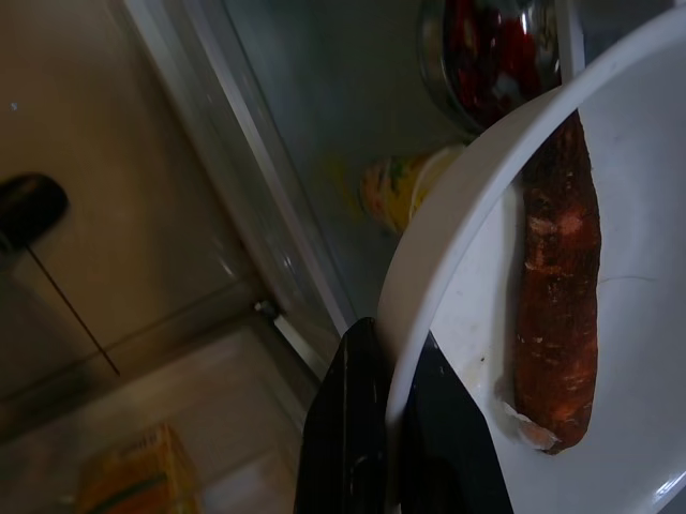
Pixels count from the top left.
reddish sausage (x, y) = <557, 312>
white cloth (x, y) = White cloth not visible
